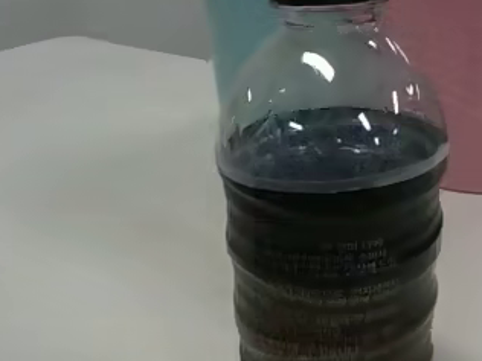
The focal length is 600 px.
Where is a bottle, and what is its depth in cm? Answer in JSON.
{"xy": [330, 221], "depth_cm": 15.8}
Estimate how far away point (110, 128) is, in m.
0.578
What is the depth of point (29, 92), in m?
0.717
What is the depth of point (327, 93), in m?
0.155
